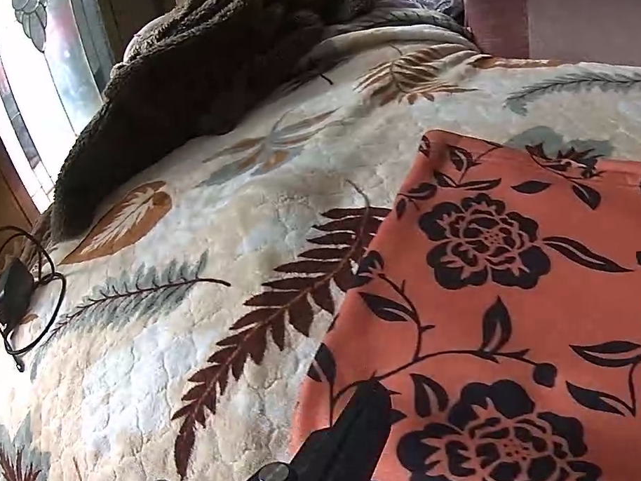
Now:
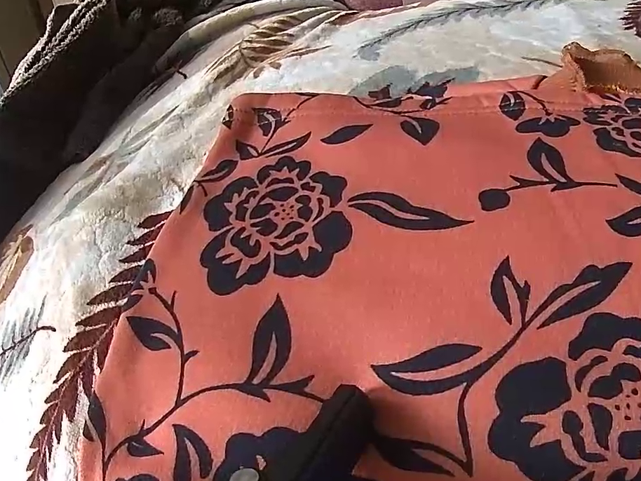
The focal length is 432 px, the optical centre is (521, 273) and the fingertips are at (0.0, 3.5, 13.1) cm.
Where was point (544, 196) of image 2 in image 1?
out of view
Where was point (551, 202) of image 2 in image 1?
out of view
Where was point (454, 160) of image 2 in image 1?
[615, 224]
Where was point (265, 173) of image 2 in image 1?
[467, 203]
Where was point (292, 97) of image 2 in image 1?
[480, 143]
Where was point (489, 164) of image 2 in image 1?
[639, 232]
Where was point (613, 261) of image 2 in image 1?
out of view
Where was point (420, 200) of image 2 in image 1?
[596, 249]
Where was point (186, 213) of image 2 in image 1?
[404, 221]
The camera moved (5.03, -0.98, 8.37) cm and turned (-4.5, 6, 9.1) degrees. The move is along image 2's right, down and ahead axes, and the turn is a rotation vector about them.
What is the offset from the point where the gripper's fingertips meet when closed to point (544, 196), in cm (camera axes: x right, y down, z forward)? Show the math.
Same point in image 1: out of view, so can't triangulate
Estimated depth: about 15.5 cm
Right of the camera = (x - centre x) * depth / focal length = (544 - 521) * 15.5 / 432 = 0.8 cm
Down from the camera = (y - centre y) * depth / focal length = (196 - 273) * 15.5 / 432 = -2.8 cm
From the fingertips = (right, down, depth) - fingertips = (0.8, -2.8, 15.5) - (0.0, 3.5, 13.1) = (0.8, -6.3, 2.4) cm
Would closing now pinch that exact spot? no
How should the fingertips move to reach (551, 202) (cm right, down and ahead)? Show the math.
Same point in image 1: out of view, so can't triangulate
Estimated depth: about 15.3 cm
Right of the camera = (x - centre x) * depth / focal length = (551 - 521) * 15.3 / 432 = 1.1 cm
Down from the camera = (y - centre y) * depth / focal length = (202 - 273) * 15.3 / 432 = -2.5 cm
From the fingertips = (right, down, depth) - fingertips = (1.1, -2.5, 15.3) - (0.0, 3.5, 13.1) = (1.1, -6.0, 2.2) cm
Would closing now pinch that exact spot? no
